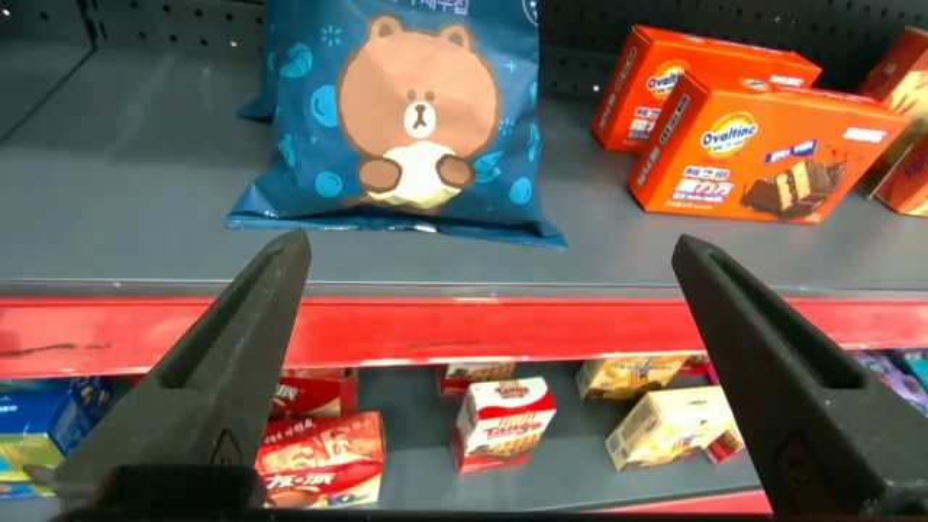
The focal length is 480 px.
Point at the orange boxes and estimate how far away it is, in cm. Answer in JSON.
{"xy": [767, 138], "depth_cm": 34.7}
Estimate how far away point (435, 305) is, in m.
0.277
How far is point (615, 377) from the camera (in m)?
0.688
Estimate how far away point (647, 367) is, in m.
0.677
